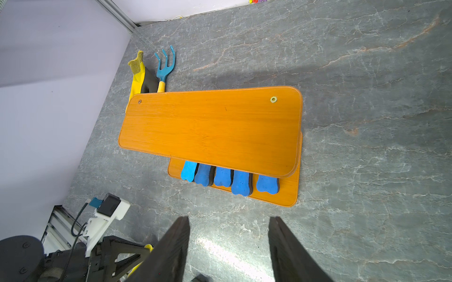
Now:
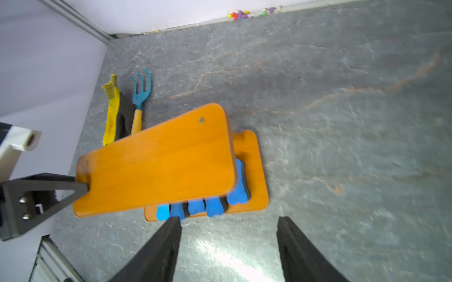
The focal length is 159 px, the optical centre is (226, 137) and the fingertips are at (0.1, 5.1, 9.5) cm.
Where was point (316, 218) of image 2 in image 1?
[334, 158]
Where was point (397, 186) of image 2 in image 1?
[408, 124]
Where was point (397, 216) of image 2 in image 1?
[408, 149]
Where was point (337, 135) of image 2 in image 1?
[352, 88]
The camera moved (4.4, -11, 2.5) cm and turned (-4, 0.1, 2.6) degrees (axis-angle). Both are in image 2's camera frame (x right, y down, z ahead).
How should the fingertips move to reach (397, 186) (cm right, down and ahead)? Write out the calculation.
Same point in image 1: (408, 124)
Lens distortion: small
Without the rotation = (408, 124) rotated by (4, -0.1, -2.6) degrees = (408, 104)
Disparity in y = 104 - 186 = -82 px
Pixels from centre = 104 - 137 = -33 px
Depth = (focal length * move down - pixels from centre * move ahead) / disparity = (159 * (-11) - (-33) * 2.5) / (-82) = (-1749 - (-82.5)) / (-82) = -1666.5 / (-82) = 20.3 cm
Right of the camera ~ 21.9 cm
Down from the camera ~ 6.0 cm
Offset = (right, down, depth) - fingertips = (21.9, 6.0, 20.3) - (0.1, 5.1, 9.5) = (21.8, 0.9, 10.8) cm
Between the fingers? no
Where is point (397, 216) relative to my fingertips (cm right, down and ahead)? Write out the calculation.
Same point in image 1: (408, 149)
Lens distortion: small
Without the rotation = (408, 149) rotated by (4, -0.1, -2.6) degrees = (407, 130)
Disparity in y = 130 - 216 = -86 px
Pixels from centre = 130 - 137 = -7 px
Depth = (focal length * move down - pixels from centre * move ahead) / disparity = (159 * (-11) - (-7) * 2.5) / (-86) = (-1749 - (-17.5)) / (-86) = -1731.5 / (-86) = 20.1 cm
Right of the camera ~ 21.6 cm
Down from the camera ~ 9.5 cm
Offset = (right, down, depth) - fingertips = (21.6, 9.5, 20.1) - (0.1, 5.1, 9.5) = (21.5, 4.4, 10.6) cm
Between the fingers? no
